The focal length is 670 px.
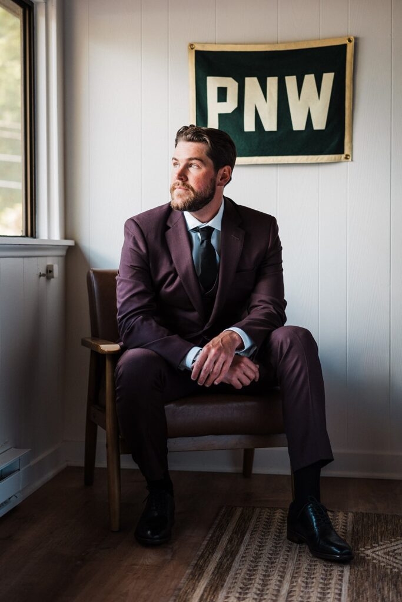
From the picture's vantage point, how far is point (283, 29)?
2.79 metres

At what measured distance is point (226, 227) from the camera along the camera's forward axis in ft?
8.02

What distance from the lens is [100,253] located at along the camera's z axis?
2.97 m

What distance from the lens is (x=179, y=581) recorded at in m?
1.85

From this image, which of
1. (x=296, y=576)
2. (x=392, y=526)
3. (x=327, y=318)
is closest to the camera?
(x=296, y=576)

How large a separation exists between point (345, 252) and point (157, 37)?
123cm

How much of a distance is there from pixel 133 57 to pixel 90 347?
1315 millimetres

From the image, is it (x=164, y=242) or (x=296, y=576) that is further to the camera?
(x=164, y=242)

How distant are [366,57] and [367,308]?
1.04 m

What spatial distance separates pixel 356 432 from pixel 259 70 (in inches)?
62.8

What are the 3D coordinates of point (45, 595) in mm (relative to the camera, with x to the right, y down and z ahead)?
(-415, 786, 1772)

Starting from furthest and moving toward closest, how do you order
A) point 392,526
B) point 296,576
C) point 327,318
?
point 327,318, point 392,526, point 296,576

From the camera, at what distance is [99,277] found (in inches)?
103

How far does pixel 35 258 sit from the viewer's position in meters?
2.70

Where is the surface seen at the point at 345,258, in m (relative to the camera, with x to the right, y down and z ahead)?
(0.61, -0.18, 2.81)

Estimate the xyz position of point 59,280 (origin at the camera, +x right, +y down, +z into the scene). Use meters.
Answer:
(-0.62, -0.09, 2.94)

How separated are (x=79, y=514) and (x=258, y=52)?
6.46 feet

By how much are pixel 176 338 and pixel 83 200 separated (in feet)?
3.39

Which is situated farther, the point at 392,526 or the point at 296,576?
the point at 392,526

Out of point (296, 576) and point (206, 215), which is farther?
point (206, 215)

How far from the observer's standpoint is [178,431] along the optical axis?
7.04 ft

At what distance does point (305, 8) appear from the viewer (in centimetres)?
277

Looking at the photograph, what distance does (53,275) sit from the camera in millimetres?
2844
